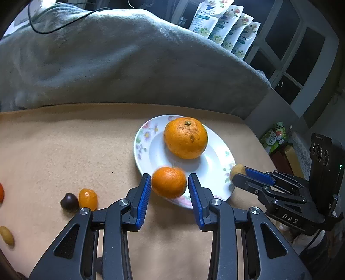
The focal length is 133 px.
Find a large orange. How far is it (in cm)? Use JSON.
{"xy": [185, 138], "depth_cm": 18.9}
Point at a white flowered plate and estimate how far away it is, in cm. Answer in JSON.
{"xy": [140, 151], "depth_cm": 18.1}
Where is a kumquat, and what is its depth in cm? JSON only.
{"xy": [88, 199], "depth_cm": 11.9}
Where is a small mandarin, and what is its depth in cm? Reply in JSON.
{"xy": [169, 182], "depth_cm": 11.1}
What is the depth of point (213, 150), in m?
0.252
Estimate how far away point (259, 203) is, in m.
0.214
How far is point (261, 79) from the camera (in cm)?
30.6
